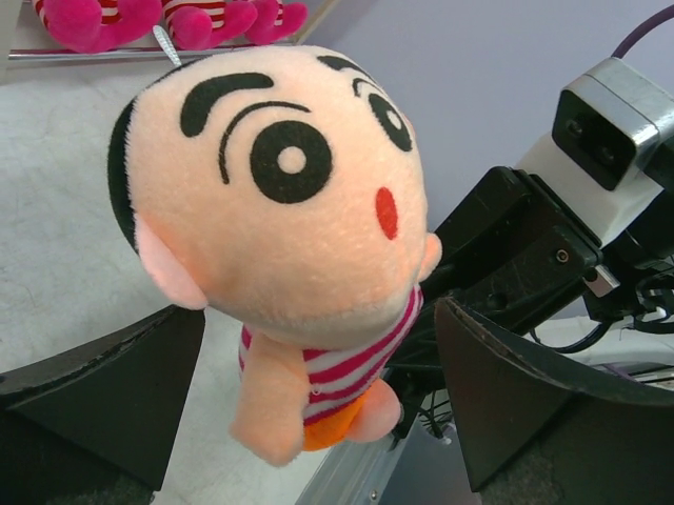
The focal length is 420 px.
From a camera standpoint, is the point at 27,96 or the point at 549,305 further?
the point at 27,96

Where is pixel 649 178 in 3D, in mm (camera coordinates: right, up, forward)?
(134, 34, 174)

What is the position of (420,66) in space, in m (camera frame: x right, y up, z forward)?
(0.146, 0.324, 0.701)

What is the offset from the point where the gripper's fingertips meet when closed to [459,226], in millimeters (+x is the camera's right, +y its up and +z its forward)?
(68, 32, 59)

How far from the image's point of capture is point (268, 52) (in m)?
0.118

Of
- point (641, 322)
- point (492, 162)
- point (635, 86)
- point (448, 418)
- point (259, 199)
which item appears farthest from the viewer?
point (492, 162)

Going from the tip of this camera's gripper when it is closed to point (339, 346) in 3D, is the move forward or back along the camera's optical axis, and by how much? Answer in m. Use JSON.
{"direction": "back", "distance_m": 0.018}

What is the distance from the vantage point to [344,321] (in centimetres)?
11.6

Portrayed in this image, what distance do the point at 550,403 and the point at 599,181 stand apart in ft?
0.502

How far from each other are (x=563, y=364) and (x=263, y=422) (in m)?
0.093

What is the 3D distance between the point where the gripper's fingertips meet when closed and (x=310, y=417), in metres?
0.043

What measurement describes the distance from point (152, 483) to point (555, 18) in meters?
0.722

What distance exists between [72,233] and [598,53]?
0.689 m

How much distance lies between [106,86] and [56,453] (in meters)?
0.451

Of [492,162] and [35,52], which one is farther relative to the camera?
[492,162]

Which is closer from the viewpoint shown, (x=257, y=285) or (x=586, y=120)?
(x=257, y=285)

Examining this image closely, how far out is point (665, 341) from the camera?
425 millimetres

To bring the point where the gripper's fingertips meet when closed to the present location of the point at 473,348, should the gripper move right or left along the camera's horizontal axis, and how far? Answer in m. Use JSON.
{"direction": "right", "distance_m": 0.041}

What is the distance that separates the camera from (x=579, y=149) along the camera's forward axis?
0.183 m

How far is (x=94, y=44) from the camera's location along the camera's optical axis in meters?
0.366

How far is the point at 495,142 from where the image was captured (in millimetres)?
693

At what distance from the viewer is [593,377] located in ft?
0.252

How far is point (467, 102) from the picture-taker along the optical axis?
27.11 inches

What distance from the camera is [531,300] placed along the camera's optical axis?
0.191 m

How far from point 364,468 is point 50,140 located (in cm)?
45.9

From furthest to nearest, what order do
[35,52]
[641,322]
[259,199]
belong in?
[35,52]
[641,322]
[259,199]

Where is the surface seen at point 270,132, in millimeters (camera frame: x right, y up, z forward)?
(-16, 31, 102)
